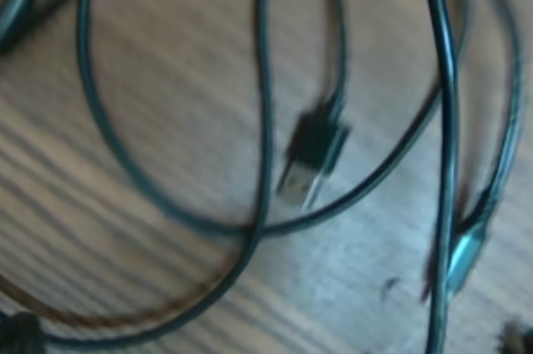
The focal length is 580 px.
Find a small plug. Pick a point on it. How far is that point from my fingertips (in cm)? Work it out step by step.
Where the fingertips would meet: at (273, 349), depth ~ 9.5 cm
Small plug: at (323, 133), depth ~ 19.2 cm
Forward = object depth - fingertip depth = 19.2 - 9.5 = 9.7 cm
Right of the fingertips ~ 1.5 cm
Down from the fingertips ~ -3.8 cm
Distance = sqrt(forward**2 + right**2 + down**2) = sqrt(9.7**2 + 1.5**2 + (-3.8)**2) = 10.5 cm
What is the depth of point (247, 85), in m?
0.193
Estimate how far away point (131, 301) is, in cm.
18.3
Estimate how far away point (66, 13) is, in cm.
18.7
